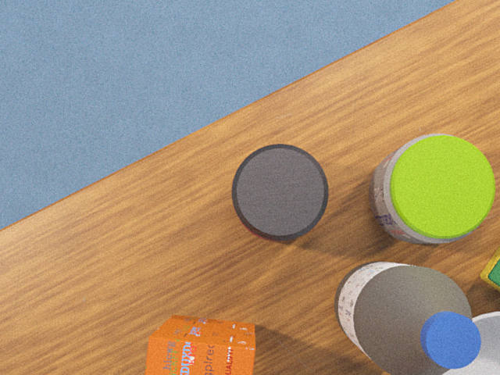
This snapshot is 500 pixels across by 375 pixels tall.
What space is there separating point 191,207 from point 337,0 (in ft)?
3.159

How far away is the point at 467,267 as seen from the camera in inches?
31.69

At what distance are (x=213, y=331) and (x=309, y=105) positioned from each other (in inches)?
9.10

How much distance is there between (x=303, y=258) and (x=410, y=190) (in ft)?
0.485

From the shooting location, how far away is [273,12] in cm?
167.6

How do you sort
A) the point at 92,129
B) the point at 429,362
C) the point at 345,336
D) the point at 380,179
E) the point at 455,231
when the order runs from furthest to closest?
the point at 92,129 > the point at 345,336 > the point at 380,179 > the point at 455,231 > the point at 429,362

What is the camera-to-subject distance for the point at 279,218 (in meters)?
0.698

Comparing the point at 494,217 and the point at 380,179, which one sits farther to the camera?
the point at 494,217

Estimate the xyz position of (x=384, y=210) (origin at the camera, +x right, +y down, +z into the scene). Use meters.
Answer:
(0.106, 0.018, 0.729)

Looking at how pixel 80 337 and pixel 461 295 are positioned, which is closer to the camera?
pixel 461 295

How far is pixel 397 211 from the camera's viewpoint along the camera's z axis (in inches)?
27.38

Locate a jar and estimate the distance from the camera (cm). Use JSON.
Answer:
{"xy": [432, 190], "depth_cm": 69.2}

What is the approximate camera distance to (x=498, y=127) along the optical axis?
31.98 inches

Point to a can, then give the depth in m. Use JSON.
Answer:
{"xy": [280, 192], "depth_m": 0.699}

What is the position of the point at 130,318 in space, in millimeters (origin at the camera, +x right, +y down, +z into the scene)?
(-103, 114, 802)

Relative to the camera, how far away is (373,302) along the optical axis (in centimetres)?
60.7

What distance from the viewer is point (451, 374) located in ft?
2.601

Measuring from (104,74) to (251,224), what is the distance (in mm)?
1034

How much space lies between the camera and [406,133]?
812mm
